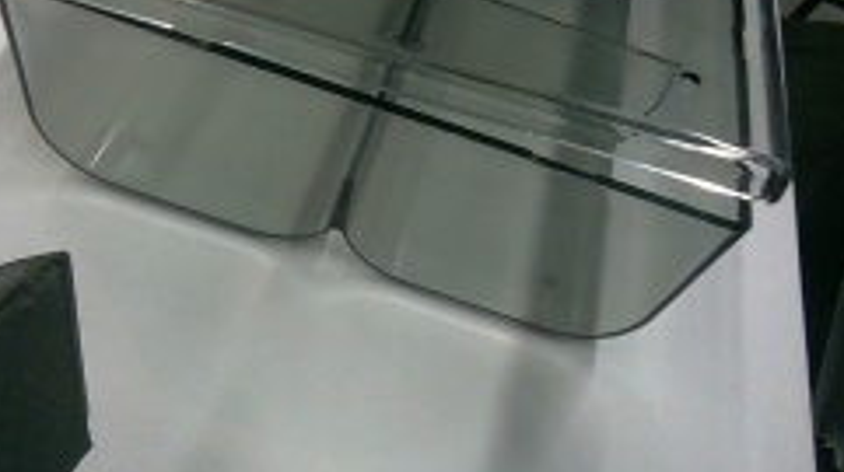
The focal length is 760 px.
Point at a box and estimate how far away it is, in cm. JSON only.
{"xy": [390, 64], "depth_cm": 11.4}
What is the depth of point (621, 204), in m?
0.116
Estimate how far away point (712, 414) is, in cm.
14.8
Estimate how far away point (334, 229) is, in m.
0.142
